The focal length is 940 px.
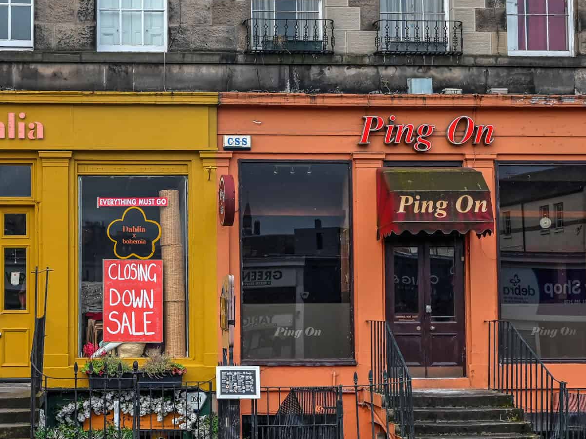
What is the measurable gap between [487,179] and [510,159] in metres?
0.52

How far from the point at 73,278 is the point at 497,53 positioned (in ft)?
24.9

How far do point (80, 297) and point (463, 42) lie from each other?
7263 millimetres

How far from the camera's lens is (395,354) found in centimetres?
1394

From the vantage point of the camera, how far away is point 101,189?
46.9 ft

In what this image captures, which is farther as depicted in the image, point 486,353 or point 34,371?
point 486,353

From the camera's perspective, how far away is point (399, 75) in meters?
15.2

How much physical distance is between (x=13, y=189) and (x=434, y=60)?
6.90 meters

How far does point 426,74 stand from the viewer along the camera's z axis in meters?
15.2

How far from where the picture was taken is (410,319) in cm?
1504

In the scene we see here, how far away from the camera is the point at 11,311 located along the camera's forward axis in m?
13.9

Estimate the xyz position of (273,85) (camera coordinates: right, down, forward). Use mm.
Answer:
(-312, -2080, 14793)

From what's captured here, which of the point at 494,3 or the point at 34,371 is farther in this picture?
the point at 494,3

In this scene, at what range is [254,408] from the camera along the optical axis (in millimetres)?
12411

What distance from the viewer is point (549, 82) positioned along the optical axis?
15627 millimetres

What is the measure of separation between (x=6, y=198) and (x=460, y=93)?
724cm

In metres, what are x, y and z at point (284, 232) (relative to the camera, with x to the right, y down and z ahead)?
(-0.14, 0.20, 14.78)

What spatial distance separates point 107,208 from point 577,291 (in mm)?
7599

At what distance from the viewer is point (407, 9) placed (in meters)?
15.5

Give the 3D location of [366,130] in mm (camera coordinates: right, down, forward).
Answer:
(1119, -1374, 14878)
